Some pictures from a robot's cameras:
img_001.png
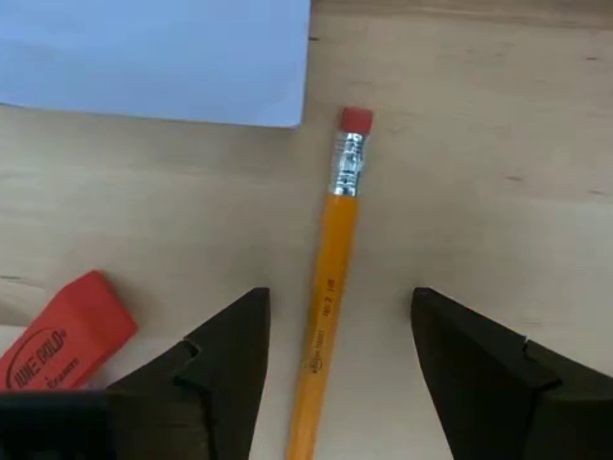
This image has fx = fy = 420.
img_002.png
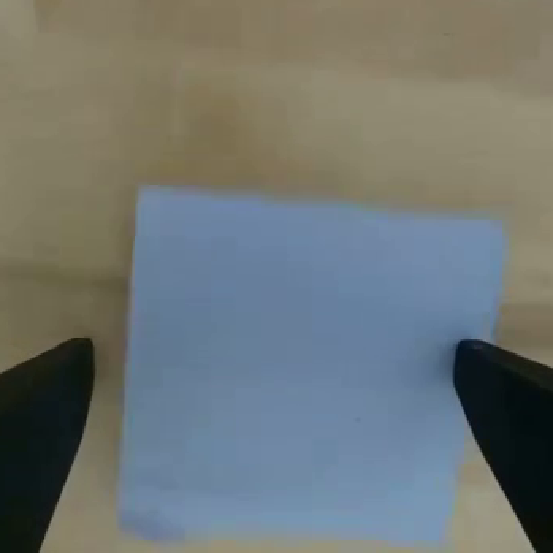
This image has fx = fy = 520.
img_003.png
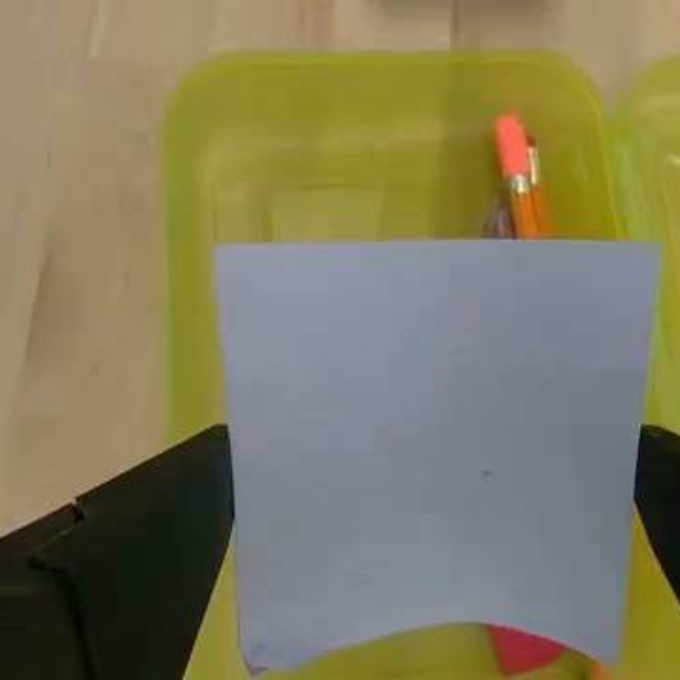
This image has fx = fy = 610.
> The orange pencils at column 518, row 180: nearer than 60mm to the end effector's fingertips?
no
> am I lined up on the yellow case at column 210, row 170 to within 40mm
no
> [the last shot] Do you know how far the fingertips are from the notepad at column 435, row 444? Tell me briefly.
4mm from the fingertips.
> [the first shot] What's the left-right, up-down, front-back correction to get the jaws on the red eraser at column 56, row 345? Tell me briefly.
77mm left, 10mm down and 5mm back in the hand's frame.
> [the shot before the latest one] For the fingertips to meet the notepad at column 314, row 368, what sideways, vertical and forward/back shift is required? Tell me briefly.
The notepad at column 314, row 368 is 7mm right, 4mm down and 2mm forward.
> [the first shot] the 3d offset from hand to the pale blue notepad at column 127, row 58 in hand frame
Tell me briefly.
50mm left, 60mm up and 1mm forward in the gripper frame.
